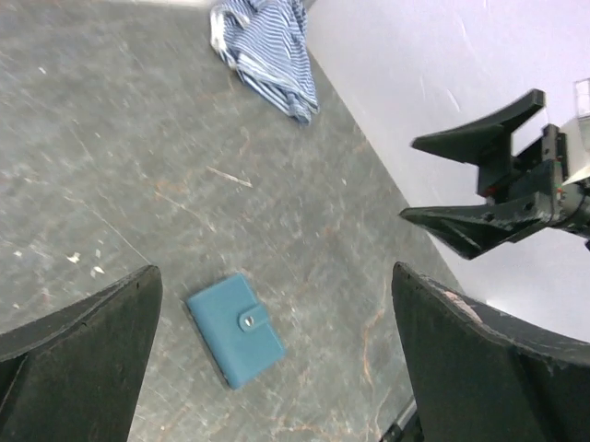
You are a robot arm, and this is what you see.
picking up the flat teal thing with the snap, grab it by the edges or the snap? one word Edges
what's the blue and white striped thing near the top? a striped cloth
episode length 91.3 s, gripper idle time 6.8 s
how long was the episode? 91.3 s
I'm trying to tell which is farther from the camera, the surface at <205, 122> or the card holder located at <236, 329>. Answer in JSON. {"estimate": "surface at <205, 122>"}
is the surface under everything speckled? Yes, it's dark with lighter speckles all over.
